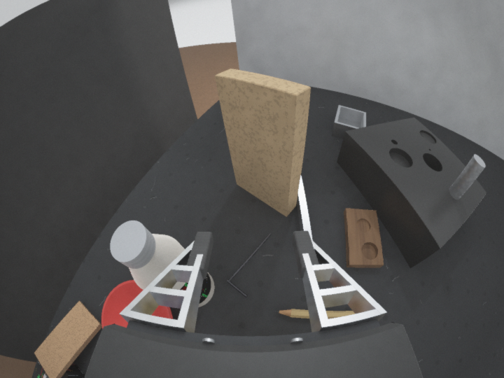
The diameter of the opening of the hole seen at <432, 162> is 4.0 cm.
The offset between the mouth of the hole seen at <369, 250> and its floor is 0.7 cm.
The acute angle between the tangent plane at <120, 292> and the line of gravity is 29 degrees.
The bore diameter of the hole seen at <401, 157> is 4.0 cm.
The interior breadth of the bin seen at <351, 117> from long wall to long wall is 5.2 cm.
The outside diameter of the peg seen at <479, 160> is 2.2 cm.
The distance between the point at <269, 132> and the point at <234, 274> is 16.0 cm.
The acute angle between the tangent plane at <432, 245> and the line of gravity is 0 degrees.
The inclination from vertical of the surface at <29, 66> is 0 degrees.
